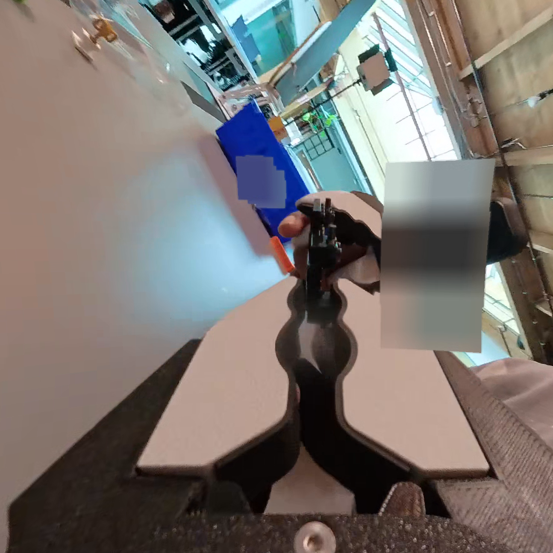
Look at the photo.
Q: Estimate how far the spot at pixel (182, 196) lies from the spot at pixel (173, 468) in the physical scene.
A. 0.238 meters B. 0.338 meters
A: B.
Q: Please tell me the depth of the spot at pixel (197, 258) as seen from the camera.
A. 0.327 meters B. 0.641 meters C. 0.167 meters
A: A.
Q: How far is the spot at pixel (501, 98) from the spot at pixel (456, 385)?
A. 48.713 meters B. 11.581 meters C. 23.752 meters D. 5.647 meters
A: D.
Q: Give me the direct distance from the spot at pixel (59, 116) to the spot at pixel (197, 258).
A. 0.617 meters B. 0.062 meters C. 0.133 meters D. 0.286 meters
A: C.
Q: What depth does the camera see the spot at pixel (456, 385) at?
A. 0.264 meters B. 0.074 meters C. 0.140 meters
A: B.
